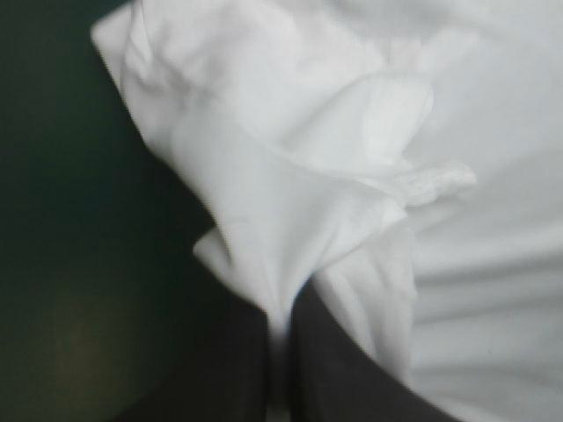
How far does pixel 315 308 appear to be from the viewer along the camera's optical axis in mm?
95

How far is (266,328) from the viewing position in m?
0.090

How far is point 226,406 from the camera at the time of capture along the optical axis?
61 millimetres

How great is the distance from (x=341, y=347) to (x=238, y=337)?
20 millimetres

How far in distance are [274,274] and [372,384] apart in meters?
0.047

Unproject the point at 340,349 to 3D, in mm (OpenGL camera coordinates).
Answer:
(11, -29, -80)

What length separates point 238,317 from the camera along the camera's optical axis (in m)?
0.091

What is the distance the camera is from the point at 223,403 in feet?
0.204

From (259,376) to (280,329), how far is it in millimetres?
28

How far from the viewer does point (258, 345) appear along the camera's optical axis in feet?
0.268

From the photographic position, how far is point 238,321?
3.52 inches

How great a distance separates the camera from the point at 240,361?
75mm

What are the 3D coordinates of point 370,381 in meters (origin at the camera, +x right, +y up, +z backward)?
(0.015, -0.030, -0.069)

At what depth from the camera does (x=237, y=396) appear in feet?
0.211

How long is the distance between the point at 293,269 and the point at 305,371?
0.042 m

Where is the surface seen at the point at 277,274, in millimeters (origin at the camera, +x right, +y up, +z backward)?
(0, -22, -112)
